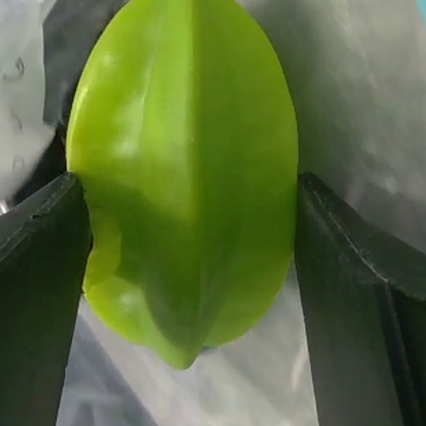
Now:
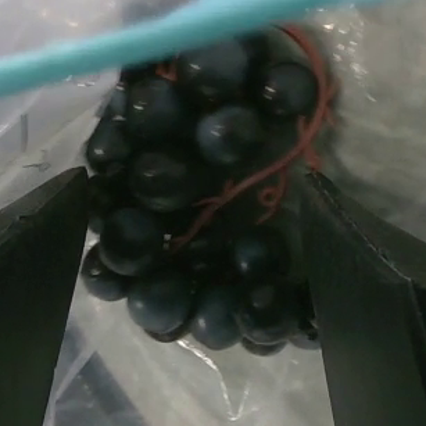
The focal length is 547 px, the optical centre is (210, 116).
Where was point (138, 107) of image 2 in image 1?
moved
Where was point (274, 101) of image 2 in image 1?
moved
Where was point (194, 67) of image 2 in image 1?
moved
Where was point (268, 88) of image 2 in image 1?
moved
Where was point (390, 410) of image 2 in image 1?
on the gripper
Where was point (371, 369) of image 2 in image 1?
on the gripper
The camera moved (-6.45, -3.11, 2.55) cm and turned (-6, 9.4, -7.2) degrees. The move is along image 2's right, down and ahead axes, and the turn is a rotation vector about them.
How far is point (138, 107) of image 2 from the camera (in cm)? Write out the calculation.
In image 1: it moved, so can't triangulate
Estimated depth ≈ 16.0 cm
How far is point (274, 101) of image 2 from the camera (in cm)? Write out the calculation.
In image 1: it moved, so can't triangulate
Estimated depth ≈ 14.7 cm
